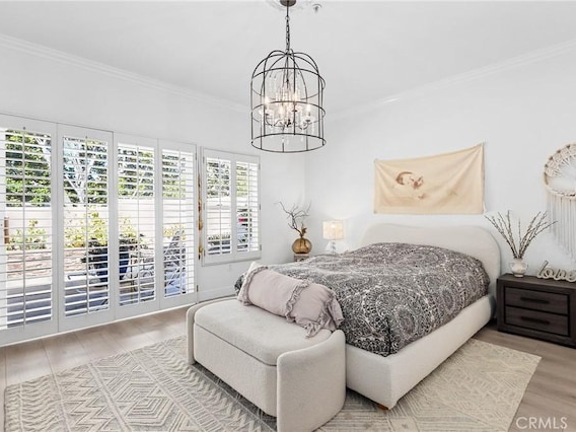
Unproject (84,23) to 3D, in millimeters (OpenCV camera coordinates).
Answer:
(-1667, -1581, 2686)

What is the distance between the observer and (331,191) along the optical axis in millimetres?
5078

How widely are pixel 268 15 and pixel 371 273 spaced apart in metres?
2.22

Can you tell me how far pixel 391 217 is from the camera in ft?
13.9

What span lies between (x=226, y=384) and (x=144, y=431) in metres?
0.57

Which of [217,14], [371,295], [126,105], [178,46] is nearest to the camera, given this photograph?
[371,295]

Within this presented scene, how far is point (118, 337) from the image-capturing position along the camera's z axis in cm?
311

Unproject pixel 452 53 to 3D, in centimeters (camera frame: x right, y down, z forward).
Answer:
(163, -161, 305)

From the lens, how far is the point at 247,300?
2.44 metres

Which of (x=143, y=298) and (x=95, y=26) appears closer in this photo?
(x=95, y=26)

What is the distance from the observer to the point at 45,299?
121 inches

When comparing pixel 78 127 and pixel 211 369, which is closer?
pixel 211 369

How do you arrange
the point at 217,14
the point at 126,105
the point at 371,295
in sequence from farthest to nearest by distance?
the point at 126,105 > the point at 217,14 > the point at 371,295

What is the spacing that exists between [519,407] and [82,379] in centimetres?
290

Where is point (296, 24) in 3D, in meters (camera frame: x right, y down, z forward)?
(0.08, -1.58, 2.62)

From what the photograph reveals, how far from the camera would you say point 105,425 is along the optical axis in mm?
1835

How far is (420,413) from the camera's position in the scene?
6.00 ft

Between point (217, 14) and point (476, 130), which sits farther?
point (476, 130)

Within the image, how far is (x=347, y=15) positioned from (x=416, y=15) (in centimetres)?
55

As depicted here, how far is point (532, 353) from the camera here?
2.52m

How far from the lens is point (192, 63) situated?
11.0ft

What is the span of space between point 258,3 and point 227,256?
304cm

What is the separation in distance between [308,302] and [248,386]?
1.96 feet
